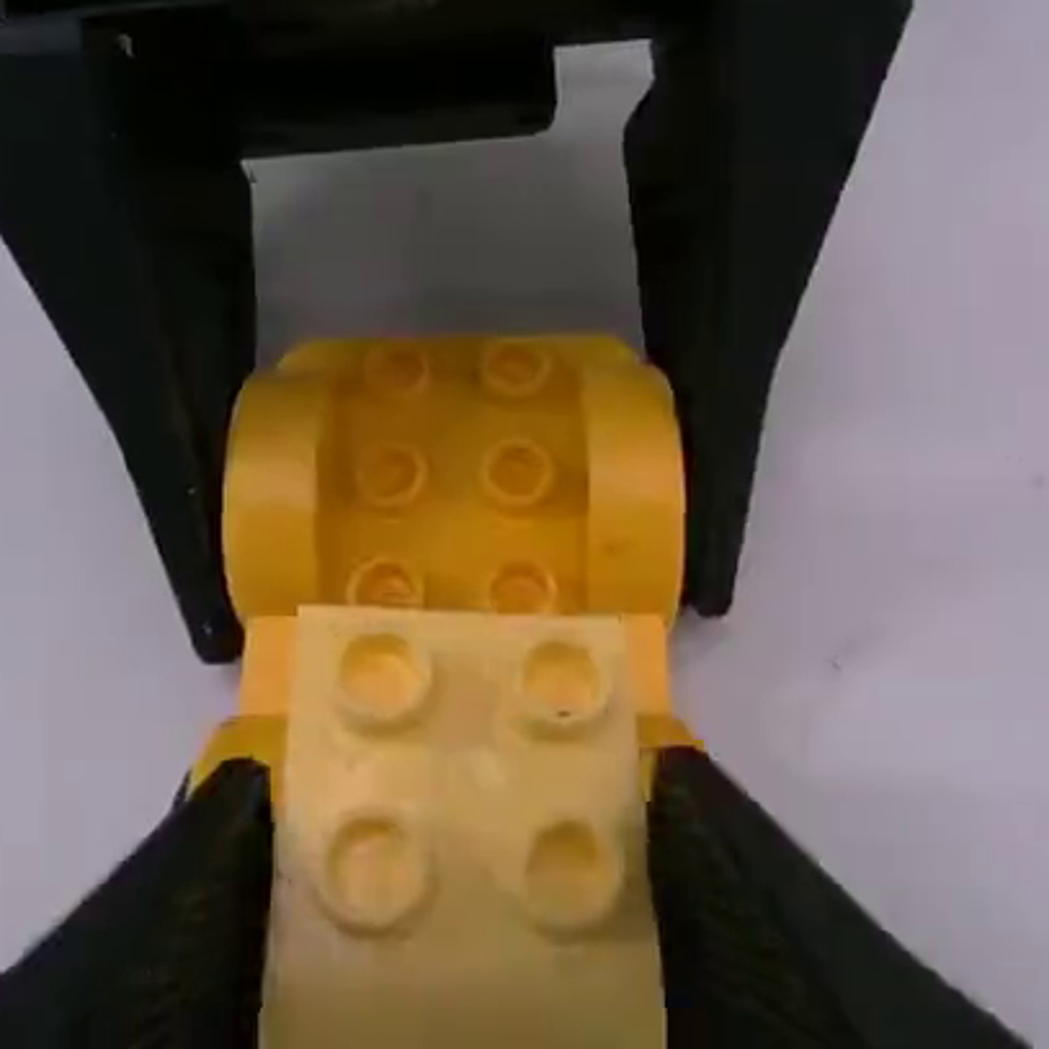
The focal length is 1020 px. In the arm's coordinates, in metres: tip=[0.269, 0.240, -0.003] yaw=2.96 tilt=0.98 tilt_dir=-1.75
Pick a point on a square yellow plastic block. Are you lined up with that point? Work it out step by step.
Square yellow plastic block: pixel (460, 893)
Where the gripper would land, going straight down: (466, 812)
Gap right in the picture ≈ -0.001 m
Gap up in the picture ≈ -0.008 m
Picture right, in the arm's axes = (cos(yaw), sin(yaw)) = (cos(2.96), sin(2.96)) = (-0.984, 0.181)
Picture up, in the arm's axes = (-sin(yaw), cos(yaw)) = (-0.181, -0.984)
Move = gap right * picture right + gap up * picture up = -0.001 * (-0.984, 0.181) + (-0.008) * (-0.181, -0.984) = (0.002, 0.008) m
Target = tip + move = (0.269, 0.240) + (0.002, 0.008) = (0.271, 0.248) m
Length of the move = sqrt(0.002^2 + 0.008^2) = 0.008 m
Lined up (within 0.02 m)? 0.008 < 0.02, so yes
